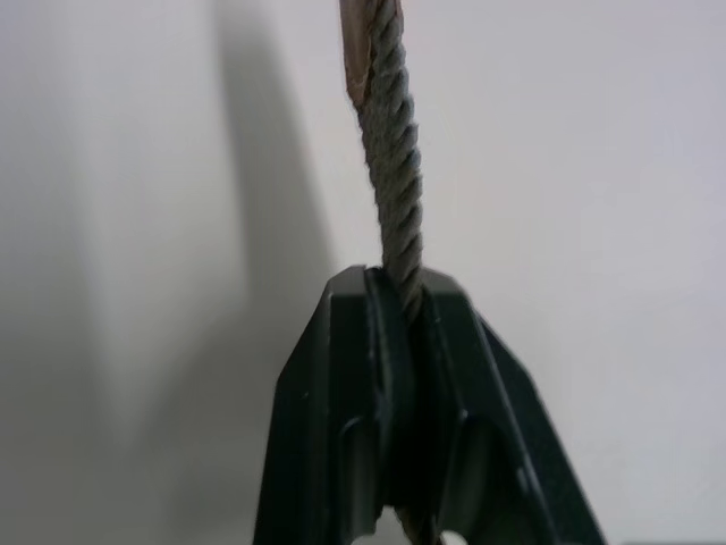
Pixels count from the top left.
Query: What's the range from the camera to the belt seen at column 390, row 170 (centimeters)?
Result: 7.1cm
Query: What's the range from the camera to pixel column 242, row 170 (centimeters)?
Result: 14.1cm
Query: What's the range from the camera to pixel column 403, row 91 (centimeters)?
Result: 6.9cm
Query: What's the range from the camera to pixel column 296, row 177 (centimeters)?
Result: 14.4cm
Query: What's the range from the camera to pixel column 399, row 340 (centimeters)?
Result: 6.6cm
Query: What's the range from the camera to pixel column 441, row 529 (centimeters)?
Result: 6.3cm
